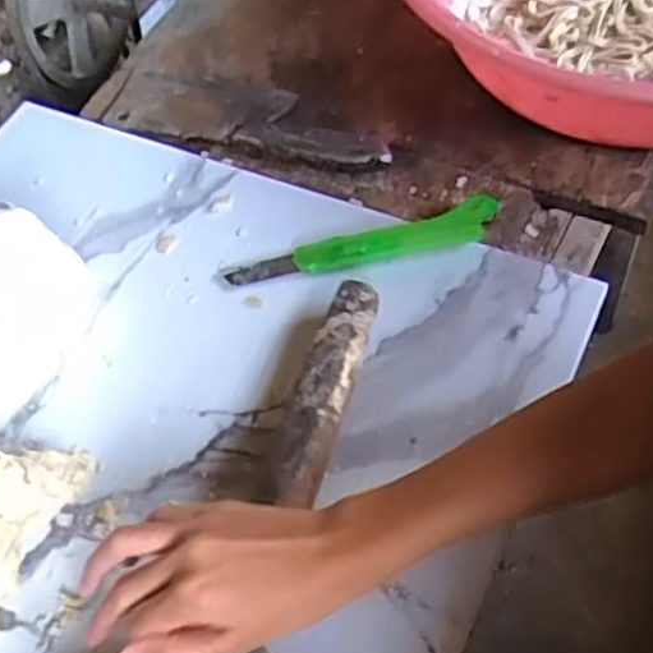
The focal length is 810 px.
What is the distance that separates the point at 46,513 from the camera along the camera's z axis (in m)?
0.483

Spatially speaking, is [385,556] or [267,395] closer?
[385,556]

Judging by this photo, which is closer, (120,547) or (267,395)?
(120,547)

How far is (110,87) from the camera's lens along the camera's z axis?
2.316ft

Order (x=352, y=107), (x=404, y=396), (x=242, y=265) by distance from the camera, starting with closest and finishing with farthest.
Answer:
(x=404, y=396), (x=242, y=265), (x=352, y=107)

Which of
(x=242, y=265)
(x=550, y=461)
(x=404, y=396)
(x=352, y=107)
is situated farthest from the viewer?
(x=352, y=107)

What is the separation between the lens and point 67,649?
458mm

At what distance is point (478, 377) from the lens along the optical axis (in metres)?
0.512

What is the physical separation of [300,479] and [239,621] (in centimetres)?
9.5

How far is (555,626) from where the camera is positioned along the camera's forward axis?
118.9 cm

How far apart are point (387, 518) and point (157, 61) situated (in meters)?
0.491

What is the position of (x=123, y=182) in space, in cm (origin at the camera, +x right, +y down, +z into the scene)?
(-15.3, -10.9, 64.5)

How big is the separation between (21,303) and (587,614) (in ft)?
3.209

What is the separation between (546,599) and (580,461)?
91.2 centimetres

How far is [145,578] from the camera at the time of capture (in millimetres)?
401

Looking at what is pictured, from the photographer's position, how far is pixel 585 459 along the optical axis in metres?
0.383

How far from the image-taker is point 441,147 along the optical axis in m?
0.638

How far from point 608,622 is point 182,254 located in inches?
36.63

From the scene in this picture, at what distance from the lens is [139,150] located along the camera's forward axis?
661 mm

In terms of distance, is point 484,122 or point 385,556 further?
point 484,122

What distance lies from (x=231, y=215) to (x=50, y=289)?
13.5cm

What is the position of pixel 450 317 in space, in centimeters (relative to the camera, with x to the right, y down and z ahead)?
(8.4, -0.6, 54.0)

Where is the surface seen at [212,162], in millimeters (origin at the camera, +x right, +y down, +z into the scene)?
(-86, -125, 644)
